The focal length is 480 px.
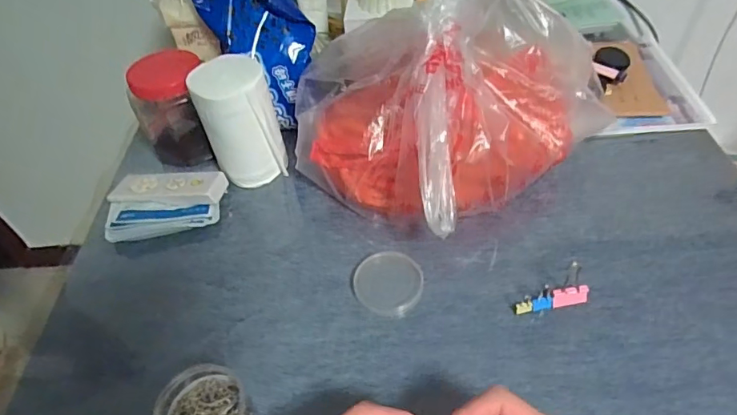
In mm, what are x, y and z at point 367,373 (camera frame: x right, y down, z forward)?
(-1, 145, 423)

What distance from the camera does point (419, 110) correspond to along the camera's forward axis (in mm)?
455

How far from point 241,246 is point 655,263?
430 millimetres

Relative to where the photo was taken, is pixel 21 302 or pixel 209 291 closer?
pixel 209 291

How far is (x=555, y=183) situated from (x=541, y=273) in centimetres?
13.5

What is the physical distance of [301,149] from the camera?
0.55 meters

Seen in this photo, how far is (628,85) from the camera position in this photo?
652 mm

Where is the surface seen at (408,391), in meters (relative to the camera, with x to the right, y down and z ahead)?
(0.034, 0.157, 0.414)

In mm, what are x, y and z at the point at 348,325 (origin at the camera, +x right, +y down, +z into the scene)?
(-19, 112, 459)

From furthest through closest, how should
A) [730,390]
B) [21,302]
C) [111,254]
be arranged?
[21,302]
[111,254]
[730,390]

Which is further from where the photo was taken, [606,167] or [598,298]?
[606,167]

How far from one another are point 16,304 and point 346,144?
73.7 centimetres

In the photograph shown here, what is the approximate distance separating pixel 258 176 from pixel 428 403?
1.102 ft

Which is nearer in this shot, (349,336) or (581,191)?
(349,336)

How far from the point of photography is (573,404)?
392mm

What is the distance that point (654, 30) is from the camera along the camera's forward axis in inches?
40.44

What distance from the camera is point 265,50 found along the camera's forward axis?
602mm

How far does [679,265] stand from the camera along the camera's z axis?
0.48 meters

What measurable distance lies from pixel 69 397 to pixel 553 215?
503 mm

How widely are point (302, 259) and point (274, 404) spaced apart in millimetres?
156

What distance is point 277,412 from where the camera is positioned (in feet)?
1.33

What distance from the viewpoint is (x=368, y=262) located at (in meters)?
0.49

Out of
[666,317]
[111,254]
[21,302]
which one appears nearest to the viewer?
[666,317]
